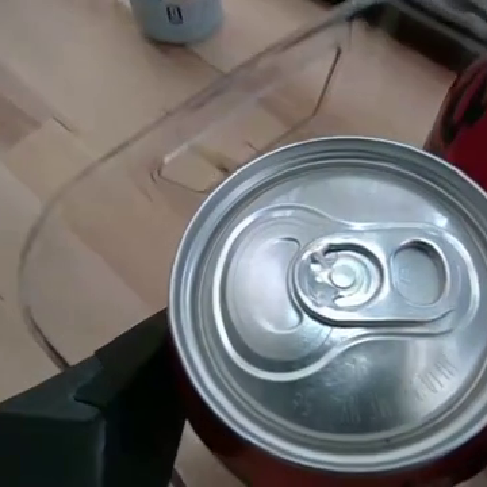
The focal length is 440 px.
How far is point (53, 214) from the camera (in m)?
0.231
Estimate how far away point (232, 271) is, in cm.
6.8
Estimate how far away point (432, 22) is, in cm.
27.5
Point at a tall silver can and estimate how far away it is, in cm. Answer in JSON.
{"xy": [175, 20], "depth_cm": 26.4}
